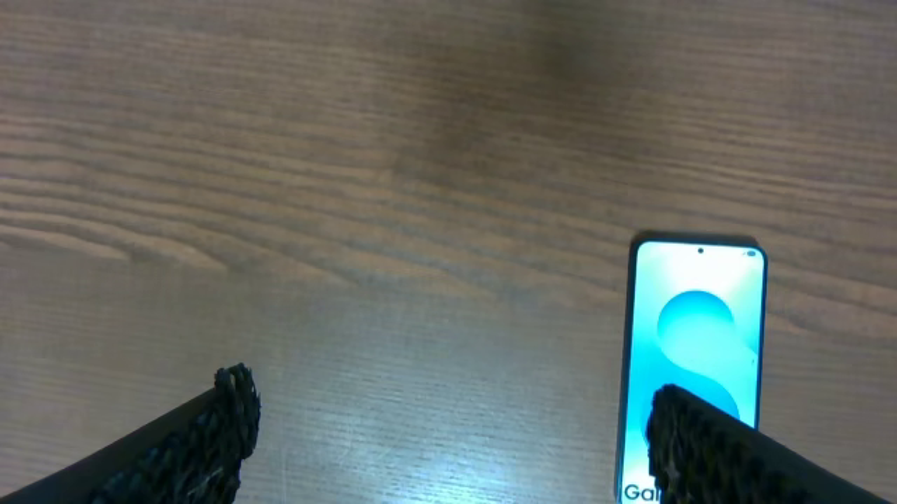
Relative to the jaws, the side-to-side position of the phone at x=695, y=296 is 139 mm right.
In the gripper's forward direction, the gap from the tips to the phone at x=695, y=296 measures 150 mm.
